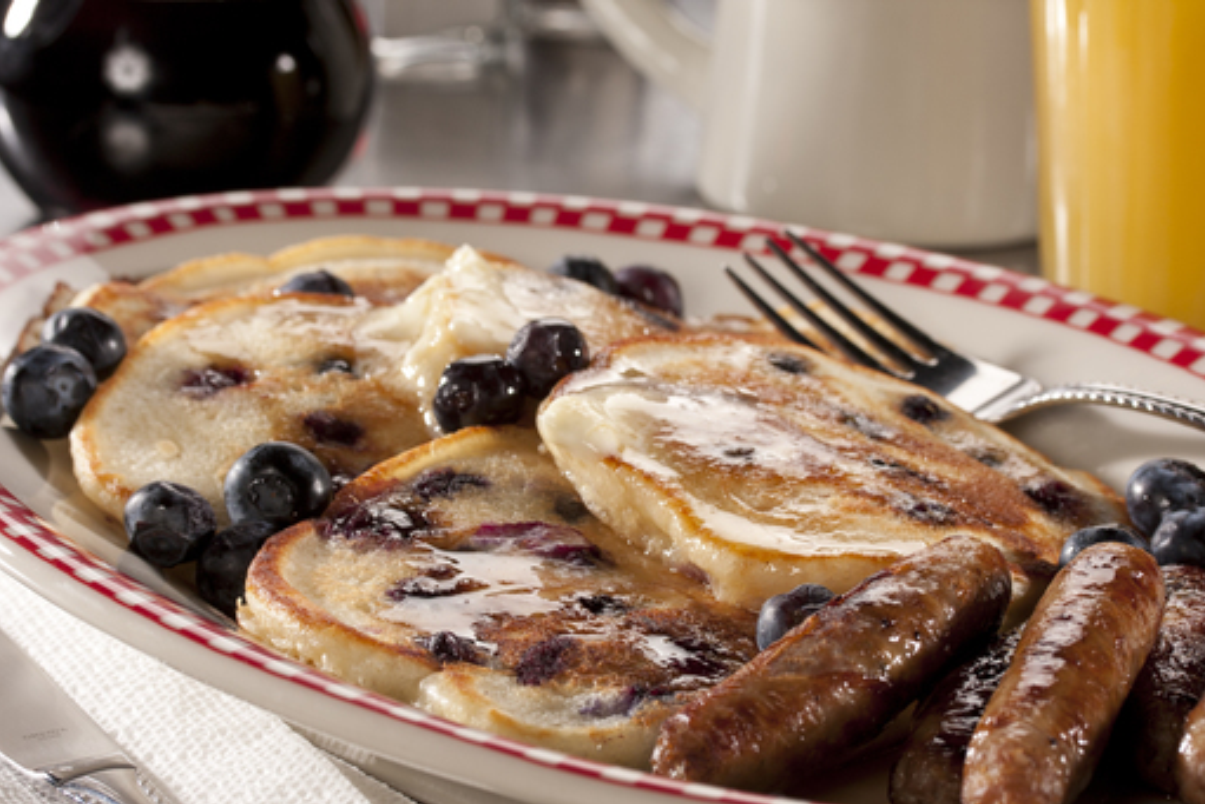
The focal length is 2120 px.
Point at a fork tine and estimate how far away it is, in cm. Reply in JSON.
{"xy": [871, 300], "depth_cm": 40.6}
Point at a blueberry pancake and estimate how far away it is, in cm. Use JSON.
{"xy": [312, 376], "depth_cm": 36.5}
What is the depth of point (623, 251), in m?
0.440
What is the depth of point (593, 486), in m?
0.330
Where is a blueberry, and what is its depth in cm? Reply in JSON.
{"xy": [277, 484], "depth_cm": 32.7}
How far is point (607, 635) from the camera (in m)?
0.298
